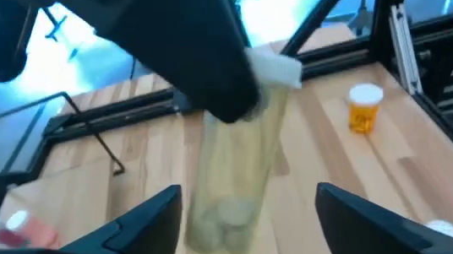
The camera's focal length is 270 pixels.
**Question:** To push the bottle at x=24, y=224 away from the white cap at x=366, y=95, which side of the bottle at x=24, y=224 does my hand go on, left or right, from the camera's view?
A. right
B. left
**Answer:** A. right

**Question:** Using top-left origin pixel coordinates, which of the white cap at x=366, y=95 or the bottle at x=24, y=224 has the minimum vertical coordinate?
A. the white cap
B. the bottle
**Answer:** A. the white cap

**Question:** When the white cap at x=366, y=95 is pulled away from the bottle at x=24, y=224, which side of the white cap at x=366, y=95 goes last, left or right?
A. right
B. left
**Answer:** B. left

